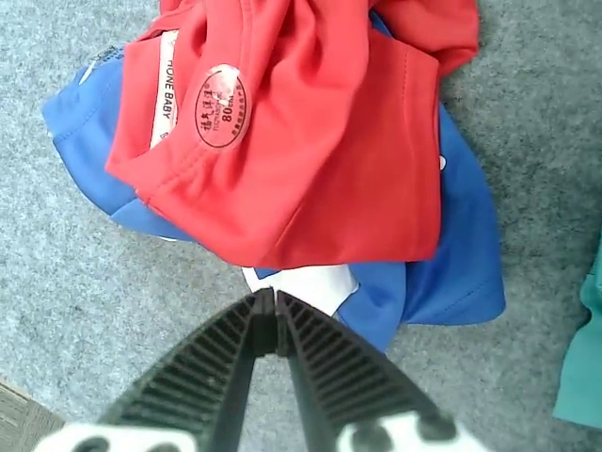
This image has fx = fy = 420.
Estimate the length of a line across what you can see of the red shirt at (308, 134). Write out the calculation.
Real size ≈ 15.3 cm
Endpoints: (116, 134), (437, 134)
Size in pixels = 437 − 116 = 321 px
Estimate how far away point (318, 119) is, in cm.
17.3
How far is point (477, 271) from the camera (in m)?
0.222
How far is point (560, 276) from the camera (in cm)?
25.2
